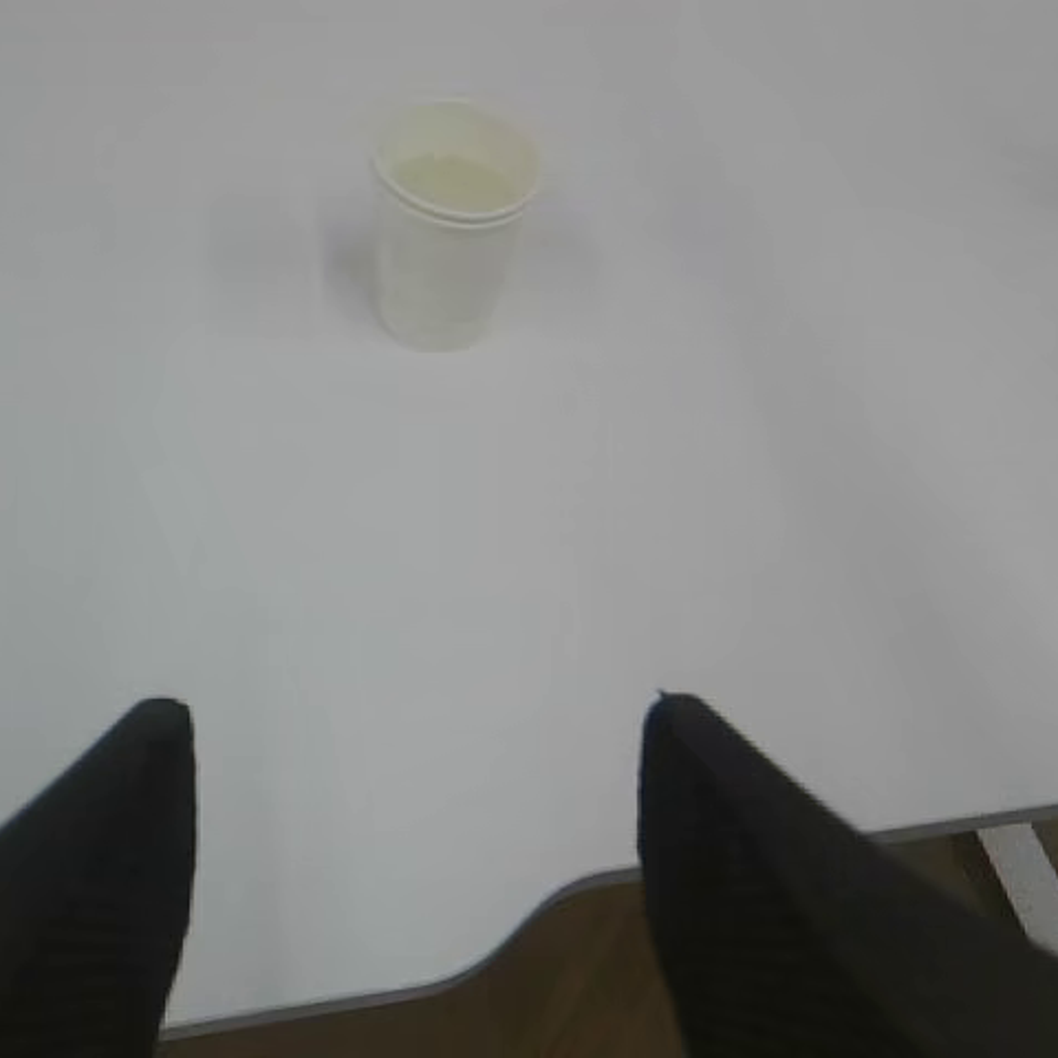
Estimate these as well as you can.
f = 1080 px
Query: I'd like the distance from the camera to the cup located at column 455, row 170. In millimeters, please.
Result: 464 mm
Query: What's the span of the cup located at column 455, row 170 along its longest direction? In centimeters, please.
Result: 10.1 cm
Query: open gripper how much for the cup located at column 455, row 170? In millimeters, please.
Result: 57 mm
